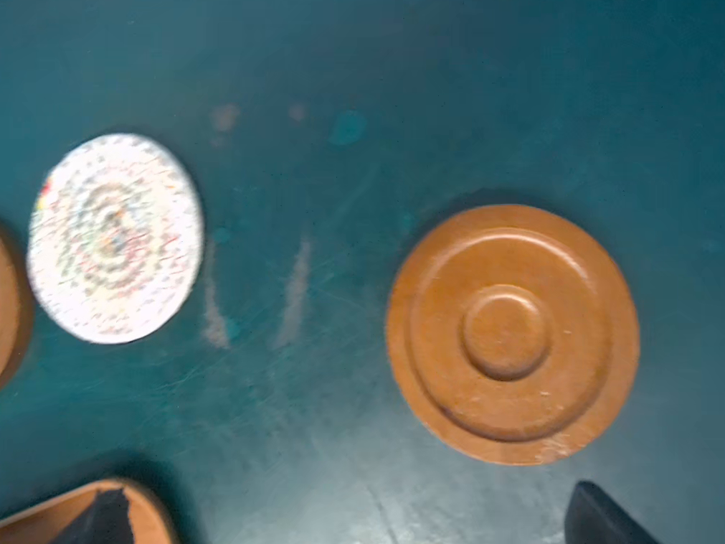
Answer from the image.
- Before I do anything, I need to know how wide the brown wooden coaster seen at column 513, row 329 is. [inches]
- 4.3 inches
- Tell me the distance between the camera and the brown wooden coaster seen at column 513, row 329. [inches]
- 8.9 inches
